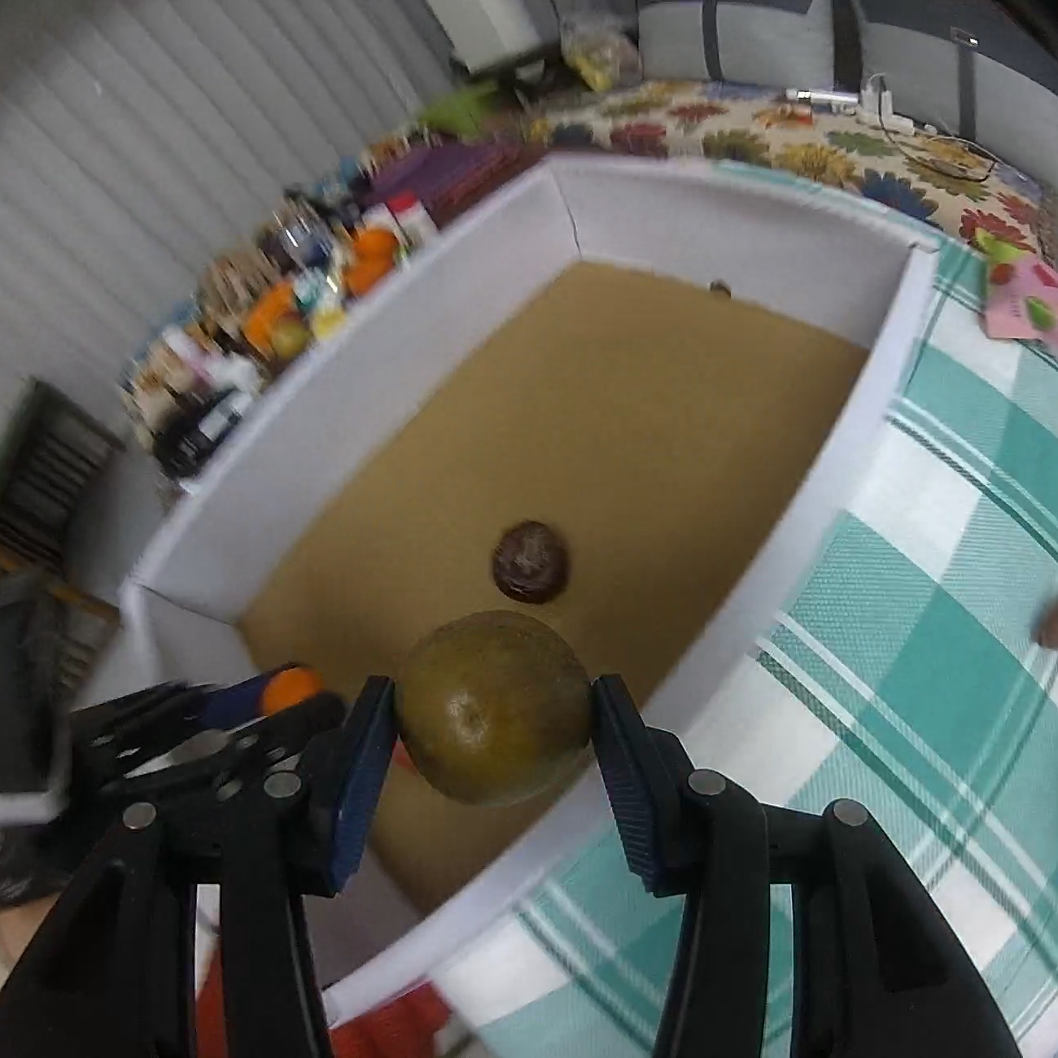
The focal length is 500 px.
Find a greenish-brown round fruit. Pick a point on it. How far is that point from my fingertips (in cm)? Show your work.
Where the fingertips would meet: pixel (494, 697), depth ≈ 12.9 cm
Greenish-brown round fruit: pixel (495, 706), depth ≈ 10.3 cm
Ahead = object depth - fingertip depth = 10.3 - 12.9 = -2.6 cm
Right of the fingertips ≈ 0.0 cm
Down from the fingertips ≈ -0.5 cm
Total distance = √(ahead² + right² + down²) = √((-2.6)² + 0.0² + (-0.5)²) = 2.6 cm
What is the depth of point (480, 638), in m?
0.113
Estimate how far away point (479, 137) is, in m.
0.952
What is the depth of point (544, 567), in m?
0.260
